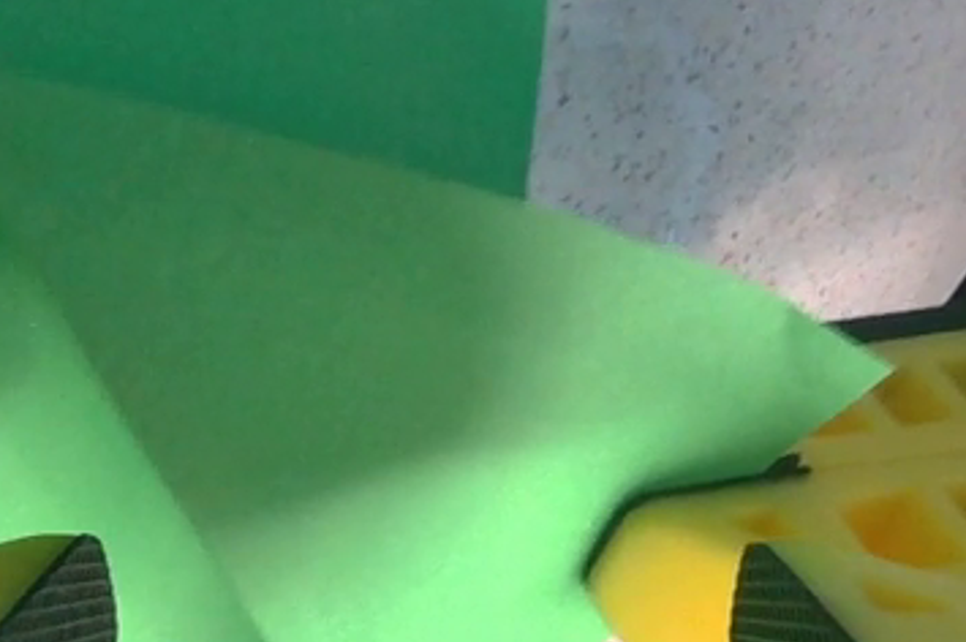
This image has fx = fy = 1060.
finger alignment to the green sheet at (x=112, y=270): 1.2 in to the left, then 0.7 in up
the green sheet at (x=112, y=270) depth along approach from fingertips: 1.0 in
